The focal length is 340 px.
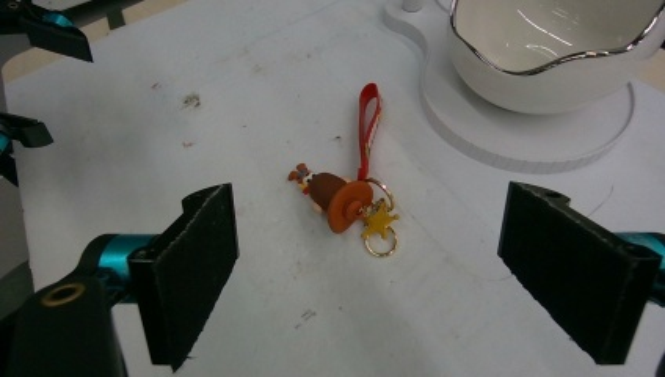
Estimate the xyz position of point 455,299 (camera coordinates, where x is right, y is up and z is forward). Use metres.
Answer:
(0.079, -0.071, 0.218)

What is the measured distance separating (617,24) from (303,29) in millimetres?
279

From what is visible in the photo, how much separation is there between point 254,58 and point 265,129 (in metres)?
0.102

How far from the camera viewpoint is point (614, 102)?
10.49 inches

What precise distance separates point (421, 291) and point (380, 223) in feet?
0.171

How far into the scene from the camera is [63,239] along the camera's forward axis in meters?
0.272

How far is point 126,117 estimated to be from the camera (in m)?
0.336

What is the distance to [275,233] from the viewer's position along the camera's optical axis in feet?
0.838

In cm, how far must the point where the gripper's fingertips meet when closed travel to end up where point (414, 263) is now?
13.7

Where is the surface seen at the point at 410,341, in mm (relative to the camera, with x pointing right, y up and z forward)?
(48, -94, 208)

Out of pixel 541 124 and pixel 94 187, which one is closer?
pixel 541 124

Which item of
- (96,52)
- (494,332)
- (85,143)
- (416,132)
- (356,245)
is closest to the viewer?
(494,332)

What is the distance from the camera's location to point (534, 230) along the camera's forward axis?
88mm

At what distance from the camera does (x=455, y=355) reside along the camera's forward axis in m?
0.202

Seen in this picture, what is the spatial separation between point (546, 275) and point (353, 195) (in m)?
0.154

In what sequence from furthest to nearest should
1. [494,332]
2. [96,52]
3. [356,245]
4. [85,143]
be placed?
[96,52]
[85,143]
[356,245]
[494,332]

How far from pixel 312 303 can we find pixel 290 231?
5.6cm

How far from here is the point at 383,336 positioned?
0.692 feet

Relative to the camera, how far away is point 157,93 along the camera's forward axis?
1.146ft

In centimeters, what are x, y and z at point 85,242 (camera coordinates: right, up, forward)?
(-19.6, -4.3, 26.8)

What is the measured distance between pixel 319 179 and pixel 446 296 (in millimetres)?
116

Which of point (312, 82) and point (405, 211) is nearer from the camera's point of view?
point (405, 211)

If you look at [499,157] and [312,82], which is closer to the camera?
[499,157]

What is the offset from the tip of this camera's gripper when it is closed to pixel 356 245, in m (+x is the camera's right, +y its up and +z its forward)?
(0.009, -0.035, 0.131)

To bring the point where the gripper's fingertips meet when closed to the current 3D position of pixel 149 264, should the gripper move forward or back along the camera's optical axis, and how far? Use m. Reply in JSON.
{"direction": "back", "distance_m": 0.051}

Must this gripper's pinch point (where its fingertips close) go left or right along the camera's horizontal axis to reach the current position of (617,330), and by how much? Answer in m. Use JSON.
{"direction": "right", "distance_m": 0.047}

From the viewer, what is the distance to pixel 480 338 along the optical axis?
0.205 metres
